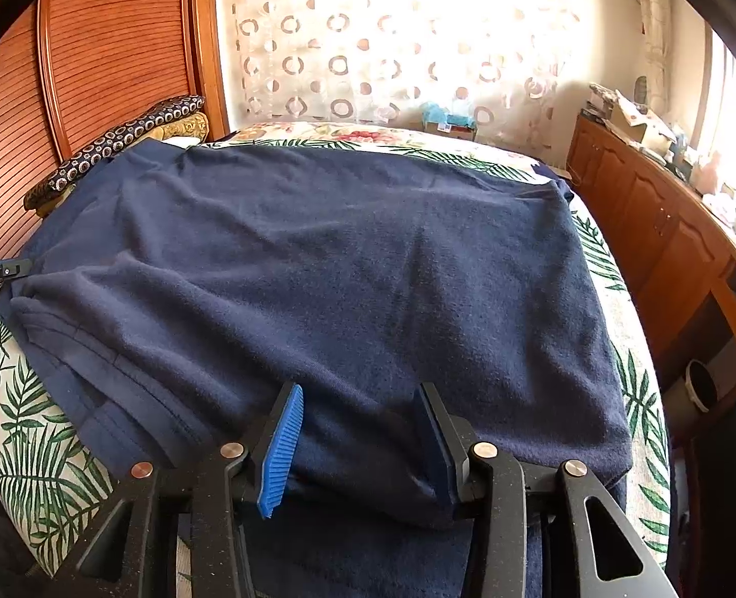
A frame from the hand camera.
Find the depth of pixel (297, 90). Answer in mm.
1716 mm.
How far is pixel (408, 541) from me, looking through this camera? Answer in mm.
89 mm.
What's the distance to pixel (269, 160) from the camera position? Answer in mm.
278 mm.
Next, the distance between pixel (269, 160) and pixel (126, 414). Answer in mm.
253 mm.
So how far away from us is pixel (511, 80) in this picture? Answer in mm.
1391 mm.
